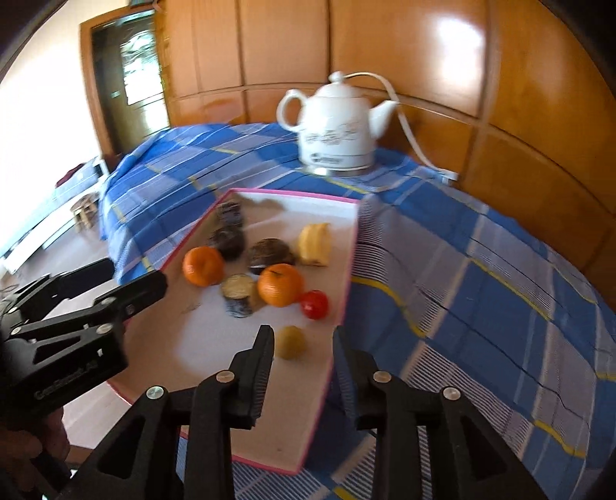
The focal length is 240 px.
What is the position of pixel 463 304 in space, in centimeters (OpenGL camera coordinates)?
(18.2, -4.1, -22.1)

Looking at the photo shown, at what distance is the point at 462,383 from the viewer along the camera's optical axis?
16.2 cm

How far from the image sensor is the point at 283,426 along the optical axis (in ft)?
0.480

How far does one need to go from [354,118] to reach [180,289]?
0.369 metres

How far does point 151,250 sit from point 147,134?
4.226 meters

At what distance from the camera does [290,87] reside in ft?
1.829

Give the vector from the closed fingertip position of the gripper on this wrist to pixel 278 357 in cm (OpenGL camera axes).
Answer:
(-2.2, -3.7, -5.7)

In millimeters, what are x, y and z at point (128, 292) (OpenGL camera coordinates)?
(-96, -13, -104)

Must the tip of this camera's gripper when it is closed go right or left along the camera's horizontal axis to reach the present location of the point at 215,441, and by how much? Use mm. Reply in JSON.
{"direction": "left", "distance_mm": 25}

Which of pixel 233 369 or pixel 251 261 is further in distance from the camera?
pixel 251 261

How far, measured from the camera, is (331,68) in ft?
1.450

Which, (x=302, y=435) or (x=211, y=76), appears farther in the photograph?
(x=211, y=76)

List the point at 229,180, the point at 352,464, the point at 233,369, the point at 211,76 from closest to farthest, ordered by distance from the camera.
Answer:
the point at 233,369 < the point at 352,464 < the point at 229,180 < the point at 211,76

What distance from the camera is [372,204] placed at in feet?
1.041

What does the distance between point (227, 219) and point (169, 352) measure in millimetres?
173

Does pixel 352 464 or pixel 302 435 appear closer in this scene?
pixel 352 464

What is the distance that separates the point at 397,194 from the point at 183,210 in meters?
0.345

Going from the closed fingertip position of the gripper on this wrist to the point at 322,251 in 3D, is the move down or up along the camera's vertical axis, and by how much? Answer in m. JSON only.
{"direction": "up", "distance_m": 0.054}

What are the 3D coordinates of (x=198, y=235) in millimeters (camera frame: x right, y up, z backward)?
(-132, 41, -276)

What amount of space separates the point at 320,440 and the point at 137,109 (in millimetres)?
4671

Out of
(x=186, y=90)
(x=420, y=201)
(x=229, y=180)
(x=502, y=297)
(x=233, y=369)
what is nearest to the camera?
(x=233, y=369)

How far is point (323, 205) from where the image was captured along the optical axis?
0.310 meters

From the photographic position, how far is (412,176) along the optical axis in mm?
419

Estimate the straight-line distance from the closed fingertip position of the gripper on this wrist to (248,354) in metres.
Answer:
0.044

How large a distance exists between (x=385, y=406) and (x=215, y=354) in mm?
163

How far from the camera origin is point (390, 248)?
0.253 metres

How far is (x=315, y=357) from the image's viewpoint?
18.5 cm
